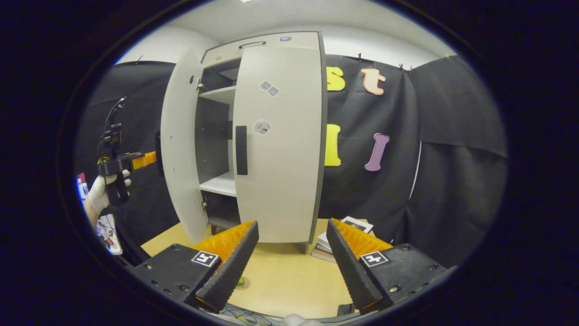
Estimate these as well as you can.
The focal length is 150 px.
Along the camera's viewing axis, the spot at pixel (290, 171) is 0.425 m out.
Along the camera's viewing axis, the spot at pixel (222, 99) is 0.563 m out.
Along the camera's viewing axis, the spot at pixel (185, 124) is 0.410 m out.
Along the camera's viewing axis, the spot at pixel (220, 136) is 0.671 m out.
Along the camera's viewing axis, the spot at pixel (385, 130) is 0.834 m out.
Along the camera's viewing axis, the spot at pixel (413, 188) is 0.834 m out.
